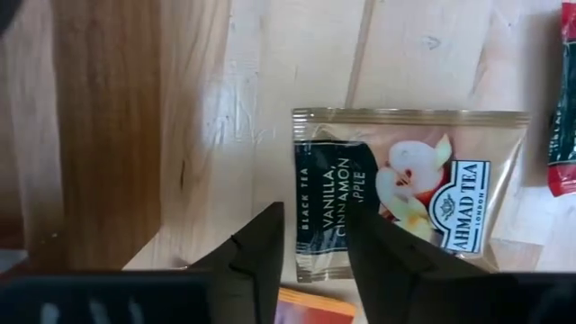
Question: Must the end effector translate rightward to align with the pale beige tea sachet seen at x=407, y=188? Reply YES or NO.
Answer: YES

Question: which way in the cam pic up or down so the jaws face the pale beige tea sachet seen at x=407, y=188
Answer: up

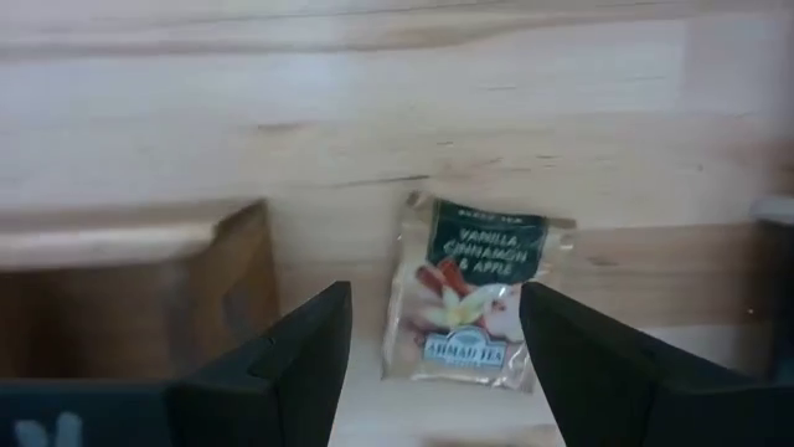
Question: Must the end effector translate rightward to align with the pale sachet seen at x=478, y=292? Reply YES or NO.
Answer: YES

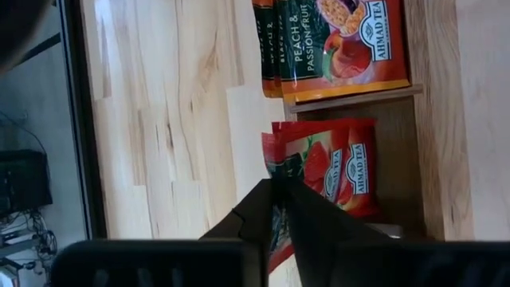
Question: Must the end effector translate rightward to align with the flat red tea sachet seen at x=331, y=171? Reply YES or NO.
Answer: YES

